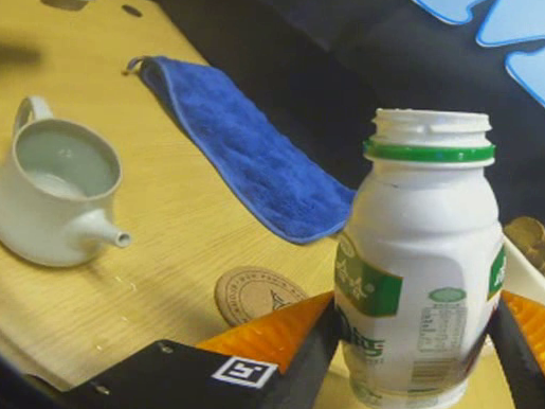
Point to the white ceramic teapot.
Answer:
(50, 183)

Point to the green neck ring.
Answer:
(430, 153)

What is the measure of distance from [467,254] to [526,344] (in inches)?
1.79

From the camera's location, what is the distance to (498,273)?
90mm

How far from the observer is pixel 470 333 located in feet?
0.30

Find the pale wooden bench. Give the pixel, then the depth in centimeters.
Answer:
(169,209), 24.7 centimeters

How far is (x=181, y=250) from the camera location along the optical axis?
0.23 meters

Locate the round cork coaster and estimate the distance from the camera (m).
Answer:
(257,294), 0.239 m

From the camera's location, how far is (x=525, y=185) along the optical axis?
358 mm

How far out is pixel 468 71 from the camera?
13.84 inches

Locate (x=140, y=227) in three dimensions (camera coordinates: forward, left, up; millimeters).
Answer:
(212, 99, -19)

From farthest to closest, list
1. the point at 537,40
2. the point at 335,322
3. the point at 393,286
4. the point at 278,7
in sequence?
the point at 278,7, the point at 537,40, the point at 335,322, the point at 393,286

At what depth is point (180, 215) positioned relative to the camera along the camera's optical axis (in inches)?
9.91

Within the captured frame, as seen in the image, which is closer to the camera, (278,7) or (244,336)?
(244,336)

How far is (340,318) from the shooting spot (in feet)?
0.41

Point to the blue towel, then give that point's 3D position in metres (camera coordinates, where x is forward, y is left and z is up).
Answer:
(249, 149), at (0.359, 0.029, 0.068)

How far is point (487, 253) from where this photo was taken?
84 mm

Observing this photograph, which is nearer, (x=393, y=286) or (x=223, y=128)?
(x=393, y=286)

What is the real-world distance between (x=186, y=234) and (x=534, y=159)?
1.508 ft

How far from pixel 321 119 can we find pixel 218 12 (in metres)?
0.34

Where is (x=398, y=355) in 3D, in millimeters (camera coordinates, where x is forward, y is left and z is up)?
(102, -42, -66)

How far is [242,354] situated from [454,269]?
78mm
